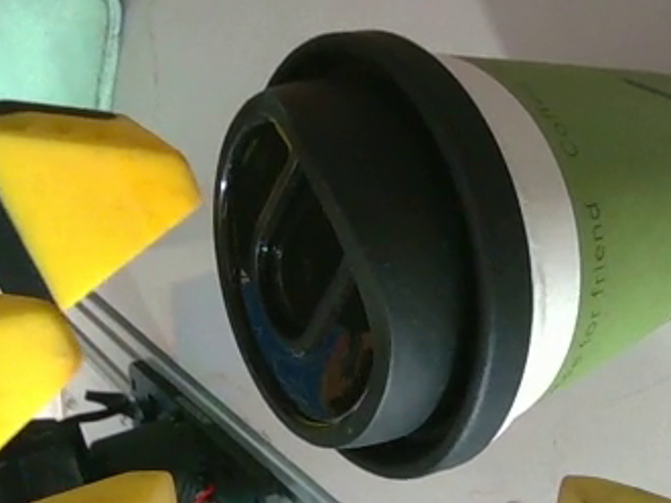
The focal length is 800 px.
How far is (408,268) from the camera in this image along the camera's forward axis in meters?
0.127

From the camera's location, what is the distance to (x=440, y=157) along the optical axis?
5.29 inches

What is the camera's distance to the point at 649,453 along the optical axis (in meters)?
0.247

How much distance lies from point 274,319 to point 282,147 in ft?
0.114

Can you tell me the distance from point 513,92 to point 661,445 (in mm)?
145

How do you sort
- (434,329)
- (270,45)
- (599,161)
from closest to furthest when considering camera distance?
1. (434,329)
2. (599,161)
3. (270,45)

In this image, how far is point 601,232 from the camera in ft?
0.477

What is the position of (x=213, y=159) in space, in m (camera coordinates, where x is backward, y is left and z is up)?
(-0.453, 0.069, 0.053)

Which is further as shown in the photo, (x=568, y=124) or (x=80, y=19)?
(x=80, y=19)

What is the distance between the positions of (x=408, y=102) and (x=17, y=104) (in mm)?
140

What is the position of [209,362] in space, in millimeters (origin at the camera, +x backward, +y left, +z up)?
(-509, 79, -70)

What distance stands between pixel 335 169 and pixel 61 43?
427 mm

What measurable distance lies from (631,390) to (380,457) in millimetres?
123

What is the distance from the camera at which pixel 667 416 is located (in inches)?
9.42

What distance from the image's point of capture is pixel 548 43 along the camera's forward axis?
24.9 cm

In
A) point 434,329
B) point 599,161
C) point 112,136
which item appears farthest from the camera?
point 112,136

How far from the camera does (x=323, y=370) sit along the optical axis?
149 mm

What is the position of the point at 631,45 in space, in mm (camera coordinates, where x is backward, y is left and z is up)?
(-226, -85, 59)

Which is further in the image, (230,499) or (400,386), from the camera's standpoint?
(230,499)

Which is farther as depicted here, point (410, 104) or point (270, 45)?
point (270, 45)

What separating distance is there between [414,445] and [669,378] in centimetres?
12.2

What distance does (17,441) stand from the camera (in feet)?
1.511

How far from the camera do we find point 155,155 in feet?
0.669
